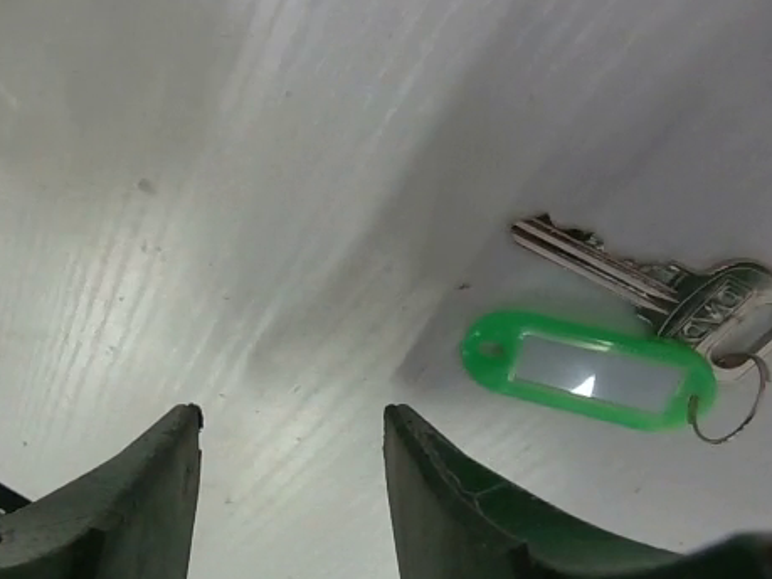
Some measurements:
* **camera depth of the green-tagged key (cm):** 13.5
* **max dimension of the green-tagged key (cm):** 5.0
